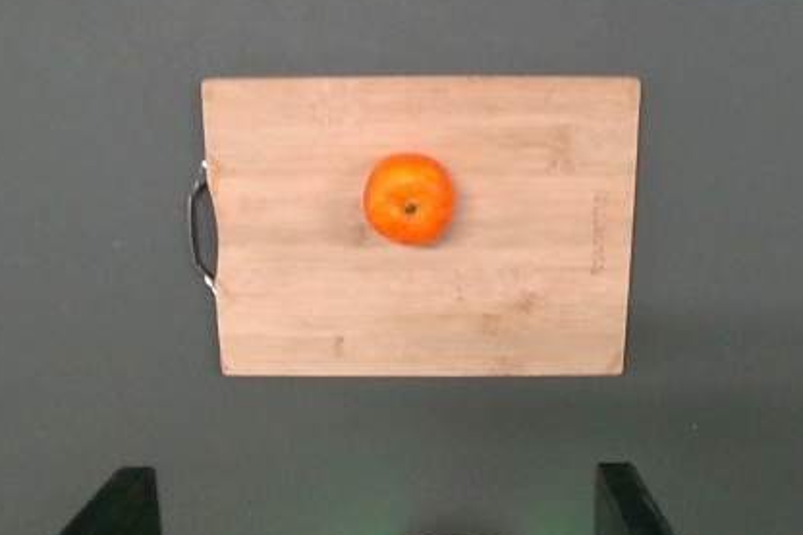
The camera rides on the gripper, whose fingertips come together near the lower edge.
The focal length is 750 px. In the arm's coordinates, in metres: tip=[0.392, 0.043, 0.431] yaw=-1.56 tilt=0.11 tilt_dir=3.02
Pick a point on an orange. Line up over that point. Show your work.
Orange: at (410, 192)
Going straight down, the gripper lands at: (419, 214)
Offset right in the image ~ -0.006 m
Offset up in the image ~ 0.016 m
Image right, in the arm's axes = (cos(yaw), sin(yaw)) = (cos(-1.56), sin(-1.56)) = (0.011, -1.000)
Image up, in the arm's axes = (-sin(yaw), cos(yaw)) = (1.000, 0.011)
Move = offset right * image right + offset up * image up = -0.006 * (0.011, -1.000) + 0.016 * (1.000, 0.011) = (0.016, 0.006) m
Target = tip + move = (0.392, 0.043) + (0.016, 0.006) = (0.408, 0.049) m
Distance to move = sqrt(0.016**2 + 0.006**2) = 0.017 m
Already lined up (within 0.02 m)? 0.017 < 0.02, so yes
